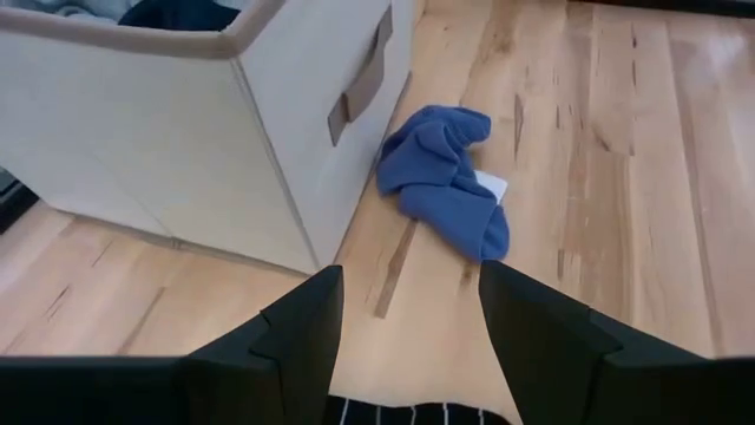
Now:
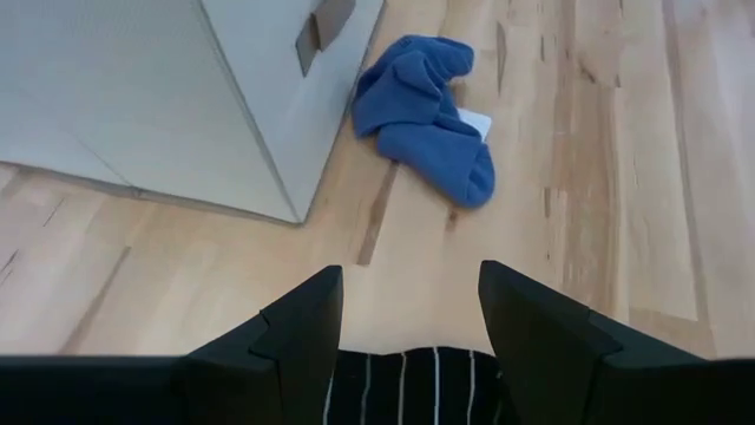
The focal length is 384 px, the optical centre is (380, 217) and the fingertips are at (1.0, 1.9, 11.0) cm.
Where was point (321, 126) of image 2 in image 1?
[347, 188]
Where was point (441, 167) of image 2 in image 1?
[458, 225]
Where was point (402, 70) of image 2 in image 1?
[424, 136]
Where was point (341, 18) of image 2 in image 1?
[369, 94]
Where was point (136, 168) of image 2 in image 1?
[177, 217]
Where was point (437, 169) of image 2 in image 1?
[453, 228]
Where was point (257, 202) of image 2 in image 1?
[284, 254]
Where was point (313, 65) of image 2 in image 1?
[342, 135]
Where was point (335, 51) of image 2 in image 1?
[363, 121]
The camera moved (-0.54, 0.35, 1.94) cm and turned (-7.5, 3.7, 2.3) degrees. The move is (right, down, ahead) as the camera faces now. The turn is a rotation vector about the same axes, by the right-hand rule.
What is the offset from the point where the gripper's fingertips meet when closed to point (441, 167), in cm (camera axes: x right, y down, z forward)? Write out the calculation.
In image 1: (458, 225)
Lens distortion: small
Without the rotation = (458, 225) rotated by (7.5, -3.7, -2.3) degrees = (432, 172)
Shift in x = 432 − 441 = -9 px, too small to triangulate
Depth ≈ 30.3 cm
Right of the camera = (x − centre x) × depth ÷ focal length = (441 − 380) × 30.3 ÷ 384 = 4.8 cm
Down from the camera = (y − centre y) × depth ÷ focal length = (167 − 217) × 30.3 ÷ 384 = -3.9 cm
Offset = (right, down, depth) − fingertips = (4.8, -3.9, 30.3) − (1.0, 1.9, 11.0) = (3.8, -5.8, 19.3) cm
Between the fingers? no
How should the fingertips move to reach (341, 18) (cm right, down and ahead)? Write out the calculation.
In image 1: (369, 94)
Lens distortion: small, but the point shifts too little to triangulate reliably
Depth ≈ 27.9 cm
Right of the camera ≈ -2.9 cm
Down from the camera ≈ -14.6 cm
Offset = (right, down, depth) − fingertips = (-2.9, -14.6, 27.9) − (1.0, 1.9, 11.0) = (-3.9, -16.5, 16.9) cm
Between the fingers? no
